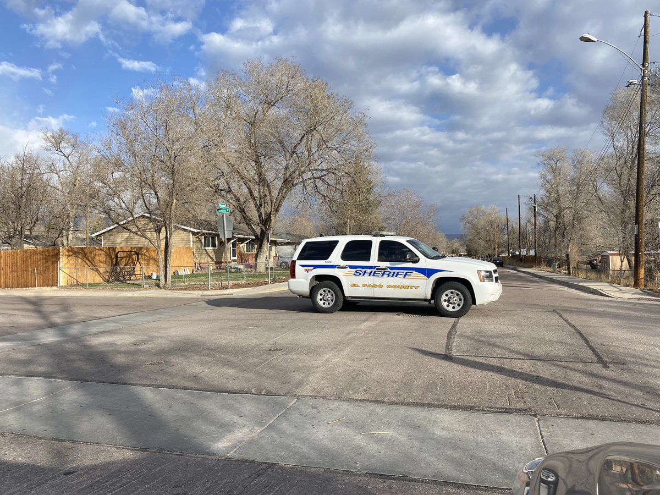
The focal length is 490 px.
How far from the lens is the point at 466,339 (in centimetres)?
846

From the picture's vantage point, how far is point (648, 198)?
89.8ft

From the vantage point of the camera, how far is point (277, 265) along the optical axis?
135 feet

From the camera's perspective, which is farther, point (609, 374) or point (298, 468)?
point (609, 374)

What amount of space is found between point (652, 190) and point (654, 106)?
4696mm

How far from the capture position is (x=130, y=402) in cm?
556

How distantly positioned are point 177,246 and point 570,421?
35866mm

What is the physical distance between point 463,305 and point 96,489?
8.67m

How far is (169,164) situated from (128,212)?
2823 millimetres

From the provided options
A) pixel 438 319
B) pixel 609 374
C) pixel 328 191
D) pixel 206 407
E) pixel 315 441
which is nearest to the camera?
pixel 315 441

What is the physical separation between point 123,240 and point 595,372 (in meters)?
39.6

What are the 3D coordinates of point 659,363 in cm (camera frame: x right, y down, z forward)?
(459, 161, 682)

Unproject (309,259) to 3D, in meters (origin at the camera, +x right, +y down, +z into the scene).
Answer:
(-0.52, 0.31, 12.34)

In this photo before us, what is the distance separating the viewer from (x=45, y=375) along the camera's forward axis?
270 inches

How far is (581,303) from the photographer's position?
14633 mm

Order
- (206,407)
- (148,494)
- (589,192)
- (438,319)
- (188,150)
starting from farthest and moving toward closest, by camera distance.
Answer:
1. (589,192)
2. (188,150)
3. (438,319)
4. (206,407)
5. (148,494)

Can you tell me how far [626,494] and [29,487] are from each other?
3874mm

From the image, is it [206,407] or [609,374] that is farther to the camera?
[609,374]

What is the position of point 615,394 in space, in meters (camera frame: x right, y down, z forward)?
(3.22, 1.65, 5.51)

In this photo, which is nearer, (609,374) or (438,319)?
(609,374)

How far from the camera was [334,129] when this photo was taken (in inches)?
1196

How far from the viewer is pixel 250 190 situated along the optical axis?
31.0m

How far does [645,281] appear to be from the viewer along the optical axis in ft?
72.3
